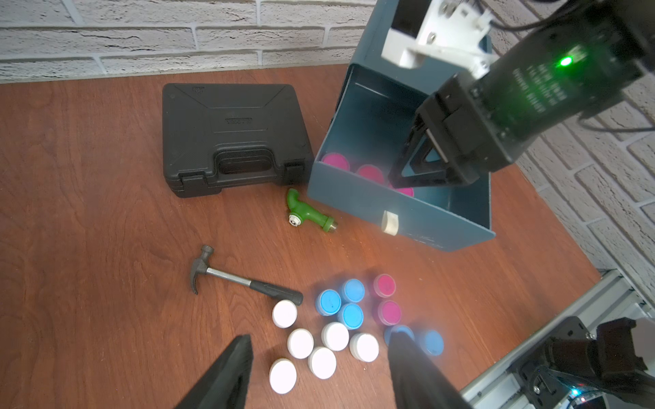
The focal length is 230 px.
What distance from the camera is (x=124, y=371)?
28.5 cm

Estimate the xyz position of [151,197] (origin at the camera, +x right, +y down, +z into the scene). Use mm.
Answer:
(-282, -21, 379)

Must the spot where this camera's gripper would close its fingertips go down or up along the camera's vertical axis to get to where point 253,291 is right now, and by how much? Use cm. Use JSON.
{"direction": "down", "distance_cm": 6.6}

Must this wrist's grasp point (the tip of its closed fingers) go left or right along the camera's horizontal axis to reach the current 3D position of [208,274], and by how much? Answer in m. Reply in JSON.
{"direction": "left", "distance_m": 0.169}

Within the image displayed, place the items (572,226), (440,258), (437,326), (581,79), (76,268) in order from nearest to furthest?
(581,79) → (76,268) → (437,326) → (440,258) → (572,226)

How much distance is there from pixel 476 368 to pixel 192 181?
1.756ft

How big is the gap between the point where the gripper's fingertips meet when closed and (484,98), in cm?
19.6

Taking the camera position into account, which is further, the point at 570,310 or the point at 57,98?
the point at 570,310

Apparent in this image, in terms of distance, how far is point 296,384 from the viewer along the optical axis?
12.51 inches

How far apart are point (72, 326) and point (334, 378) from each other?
1.153 ft

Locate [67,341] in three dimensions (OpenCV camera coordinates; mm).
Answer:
(-319, 152, 285)

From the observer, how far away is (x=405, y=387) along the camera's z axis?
0.079 metres

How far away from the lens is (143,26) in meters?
0.433

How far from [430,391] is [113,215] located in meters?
0.462

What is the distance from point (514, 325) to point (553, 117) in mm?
415

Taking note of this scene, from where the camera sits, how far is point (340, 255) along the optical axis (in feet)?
1.323

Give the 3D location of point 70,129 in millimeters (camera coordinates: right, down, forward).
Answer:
(-438, -134, 398)

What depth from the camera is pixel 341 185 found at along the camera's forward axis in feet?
0.748

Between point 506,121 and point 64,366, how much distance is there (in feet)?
1.694

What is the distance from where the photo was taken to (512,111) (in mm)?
164

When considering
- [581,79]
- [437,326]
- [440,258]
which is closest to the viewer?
[581,79]

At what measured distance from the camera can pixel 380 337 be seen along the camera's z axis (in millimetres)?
367

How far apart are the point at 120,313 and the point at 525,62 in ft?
1.612

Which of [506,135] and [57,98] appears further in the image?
[57,98]

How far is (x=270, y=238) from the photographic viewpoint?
0.389 meters

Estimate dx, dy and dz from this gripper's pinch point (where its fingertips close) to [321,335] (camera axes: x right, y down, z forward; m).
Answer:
(-0.001, 0.122, 0.243)

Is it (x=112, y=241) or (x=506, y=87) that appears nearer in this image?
(x=506, y=87)
